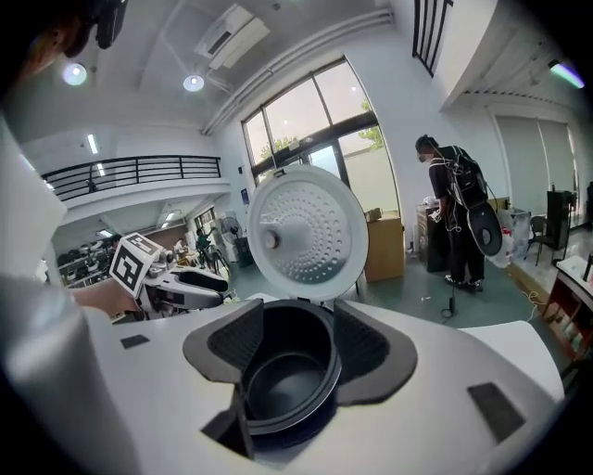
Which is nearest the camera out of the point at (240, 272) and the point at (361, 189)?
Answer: point at (361, 189)
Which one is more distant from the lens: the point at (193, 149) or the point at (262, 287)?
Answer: point at (193, 149)
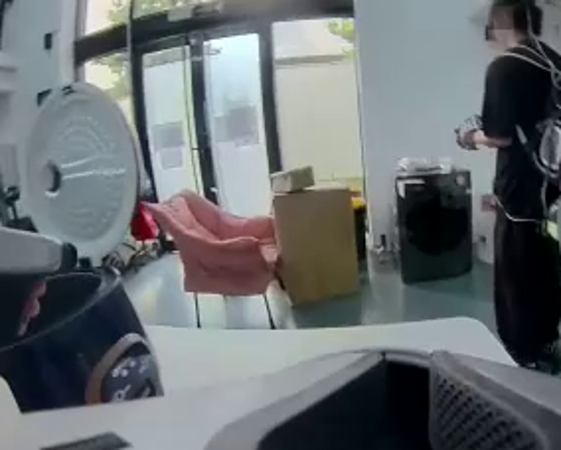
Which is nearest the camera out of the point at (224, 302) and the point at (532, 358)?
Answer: point at (532, 358)
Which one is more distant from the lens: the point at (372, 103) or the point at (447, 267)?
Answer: point at (372, 103)
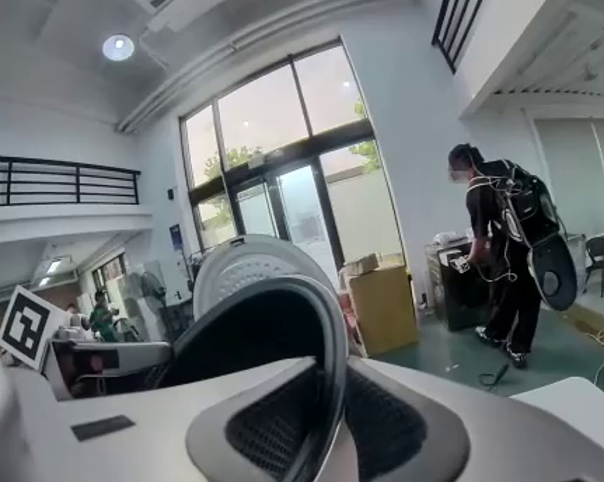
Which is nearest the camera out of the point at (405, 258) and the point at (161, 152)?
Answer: point at (405, 258)
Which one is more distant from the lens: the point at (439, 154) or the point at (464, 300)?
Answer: point at (439, 154)
